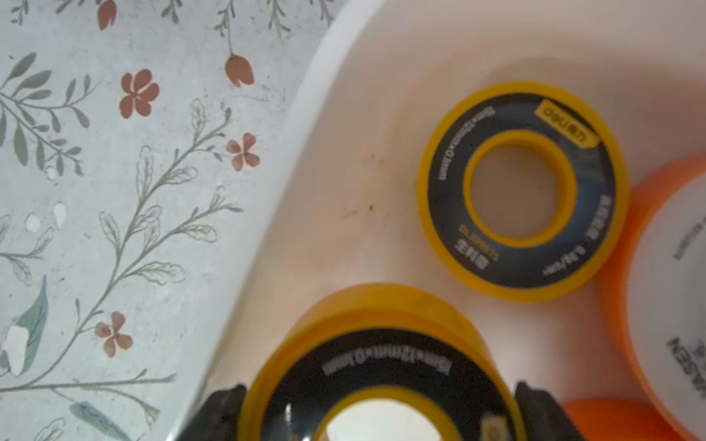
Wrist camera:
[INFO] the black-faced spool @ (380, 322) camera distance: 9 cm
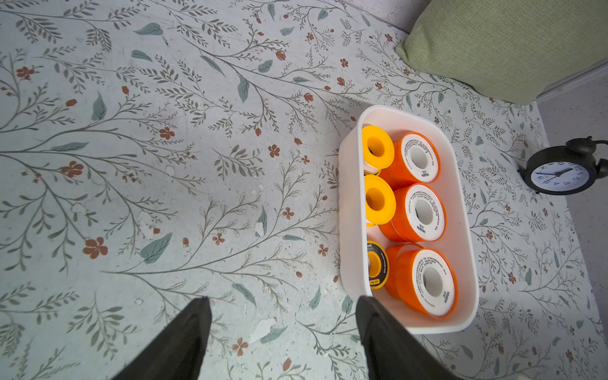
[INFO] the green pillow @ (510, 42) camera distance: 35 cm
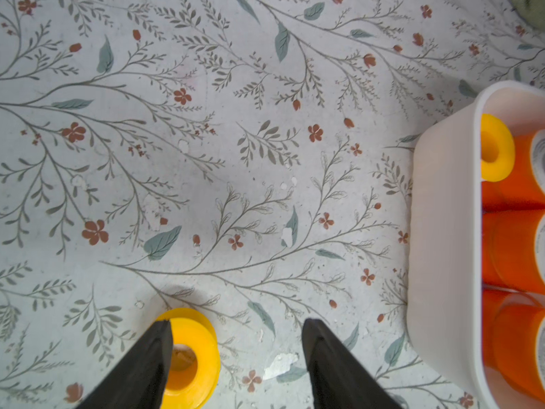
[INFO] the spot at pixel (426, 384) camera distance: 23 cm
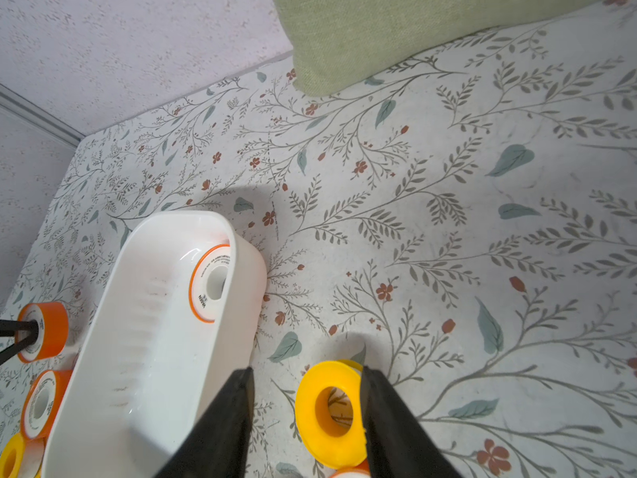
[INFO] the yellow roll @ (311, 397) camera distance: 19 cm
